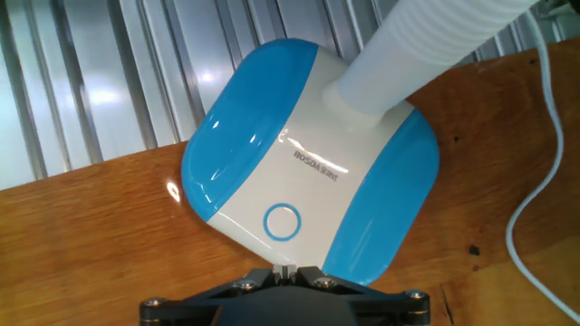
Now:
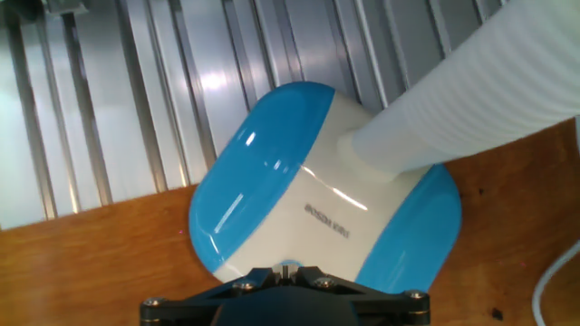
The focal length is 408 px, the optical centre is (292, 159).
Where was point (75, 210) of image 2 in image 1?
[66, 170]
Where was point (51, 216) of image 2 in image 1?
[40, 178]
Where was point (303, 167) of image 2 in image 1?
[290, 120]
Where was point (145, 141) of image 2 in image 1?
[133, 102]
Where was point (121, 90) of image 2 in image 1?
[107, 53]
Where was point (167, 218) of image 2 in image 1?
[159, 175]
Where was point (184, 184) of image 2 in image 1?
[174, 141]
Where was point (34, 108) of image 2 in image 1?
[21, 74]
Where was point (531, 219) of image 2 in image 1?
[502, 163]
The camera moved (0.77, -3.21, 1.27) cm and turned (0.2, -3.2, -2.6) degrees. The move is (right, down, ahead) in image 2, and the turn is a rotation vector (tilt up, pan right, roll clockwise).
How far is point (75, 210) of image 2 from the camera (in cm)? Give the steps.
Same point in image 1: (66, 170)
Lens distortion: small
Without the rotation = (66, 170) rotated by (-0.2, 3.2, 2.6) degrees = (95, 162)
Shift in y = 162 - 210 = -48 px
Pixels from centre = 162 - 159 = 3 px
Depth = (focal length * move down - pixels from centre * move ahead) / shift = (408 * (-3.21) - 3 * 1.27) / (-48) = (-1309.68 - 3.81) / (-48) = -1313.49 / (-48) = 27.4 cm
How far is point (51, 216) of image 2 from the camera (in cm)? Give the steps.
Same point in image 1: (40, 178)
Lens distortion: small
Without the rotation = (40, 178) rotated by (-0.2, 3.2, 2.6) degrees = (70, 168)
Shift in y = 168 - 216 = -48 px
Pixels from centre = 168 - 159 = 9 px
Depth = (focal length * move down - pixels from centre * move ahead) / shift = (408 * (-3.21) - 9 * 1.27) / (-48) = (-1309.68 - 11.43) / (-48) = -1321.11 / (-48) = 27.5 cm
